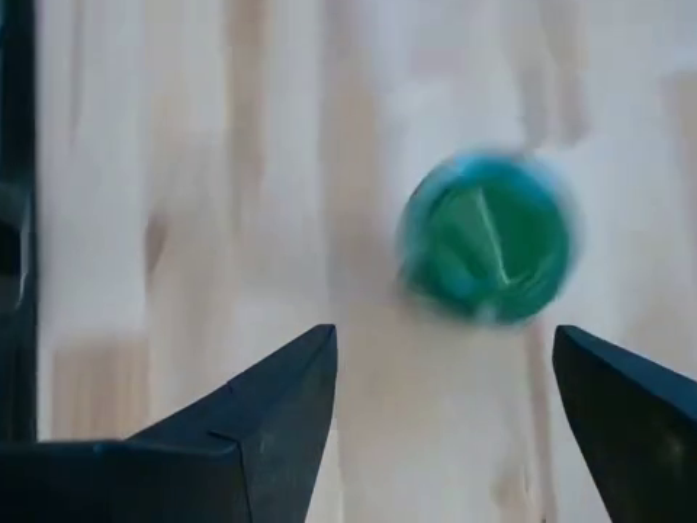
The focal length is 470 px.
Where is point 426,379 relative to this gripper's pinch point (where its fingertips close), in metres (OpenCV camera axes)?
(0.013, 0.036, 0.108)

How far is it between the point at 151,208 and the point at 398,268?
0.408ft

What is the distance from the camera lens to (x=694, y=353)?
200mm

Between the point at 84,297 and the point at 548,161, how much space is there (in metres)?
0.233

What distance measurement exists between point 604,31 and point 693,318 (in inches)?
5.84

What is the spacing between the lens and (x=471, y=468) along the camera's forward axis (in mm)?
208

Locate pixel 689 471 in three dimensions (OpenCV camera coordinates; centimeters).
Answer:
(4.6, 2.8, 5.8)

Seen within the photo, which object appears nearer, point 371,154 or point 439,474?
point 439,474

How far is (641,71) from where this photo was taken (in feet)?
0.718

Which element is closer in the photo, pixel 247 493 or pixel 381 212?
pixel 247 493

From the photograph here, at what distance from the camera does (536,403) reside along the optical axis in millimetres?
207

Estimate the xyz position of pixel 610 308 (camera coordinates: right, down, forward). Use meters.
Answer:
(0.123, 0.022, 0.208)

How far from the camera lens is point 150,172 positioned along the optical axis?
245 millimetres

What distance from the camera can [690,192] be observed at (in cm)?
20.9

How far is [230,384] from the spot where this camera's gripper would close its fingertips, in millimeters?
51

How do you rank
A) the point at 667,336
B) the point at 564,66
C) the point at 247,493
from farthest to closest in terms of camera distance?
the point at 564,66 → the point at 667,336 → the point at 247,493

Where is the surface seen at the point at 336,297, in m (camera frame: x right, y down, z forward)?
(-0.005, 0.017, 0.225)

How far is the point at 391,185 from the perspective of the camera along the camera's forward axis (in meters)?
0.228

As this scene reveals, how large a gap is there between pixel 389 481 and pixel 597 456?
0.482 feet

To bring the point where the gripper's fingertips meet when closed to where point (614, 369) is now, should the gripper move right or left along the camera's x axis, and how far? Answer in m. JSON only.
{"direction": "right", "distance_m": 0.022}

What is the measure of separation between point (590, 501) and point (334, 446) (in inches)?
4.64

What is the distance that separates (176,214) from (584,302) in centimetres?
20.0

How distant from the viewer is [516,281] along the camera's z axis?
0.109 meters

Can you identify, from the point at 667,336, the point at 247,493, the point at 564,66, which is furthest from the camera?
the point at 564,66

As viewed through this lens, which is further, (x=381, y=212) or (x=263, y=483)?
(x=381, y=212)

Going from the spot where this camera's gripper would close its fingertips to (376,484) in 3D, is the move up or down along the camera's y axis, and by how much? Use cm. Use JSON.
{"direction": "down", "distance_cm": 8.2}

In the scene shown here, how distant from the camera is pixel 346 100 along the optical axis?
23.7 cm
